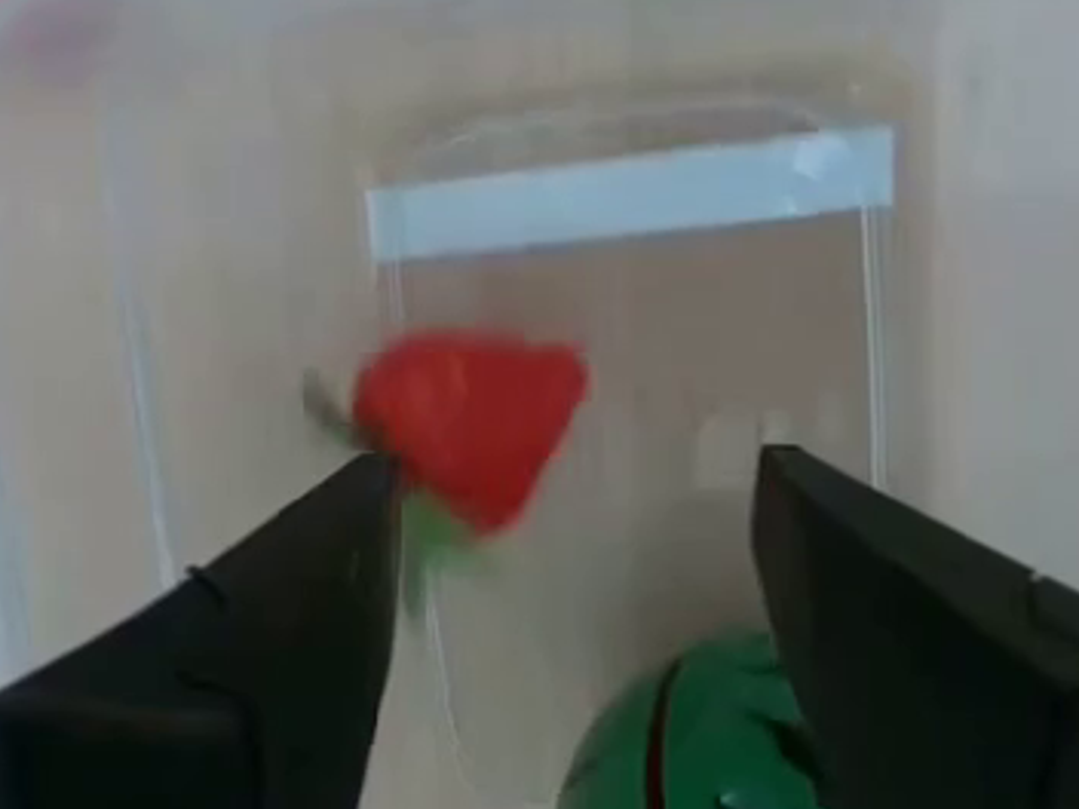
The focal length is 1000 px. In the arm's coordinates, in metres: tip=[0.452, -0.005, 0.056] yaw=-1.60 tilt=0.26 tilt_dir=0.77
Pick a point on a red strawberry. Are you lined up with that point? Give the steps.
Red strawberry: at (464, 393)
Where the gripper would land: (609, 373)
Offset right in the picture ≈ -0.022 m
Offset up in the picture ≈ -0.001 m
Picture right, in the arm's axes = (cos(yaw), sin(yaw)) = (cos(-1.60), sin(-1.60)) = (-0.029, -1.000)
Picture up, in the arm's axes = (-sin(yaw), cos(yaw)) = (1.000, -0.029)
Move = offset right × picture right + offset up × picture up = -0.022 × (-0.029, -1.000) + (-0.001) × (1.000, -0.029) = (0.000, 0.022) m
New position = tip + move = (0.452, -0.005) + (0.000, 0.022) = (0.452, 0.017) m
Distance to move = √(0.000² + 0.022²) = 0.022 m
Lined up (within 0.02 m)? 0.022 ≥ 0.02, so no
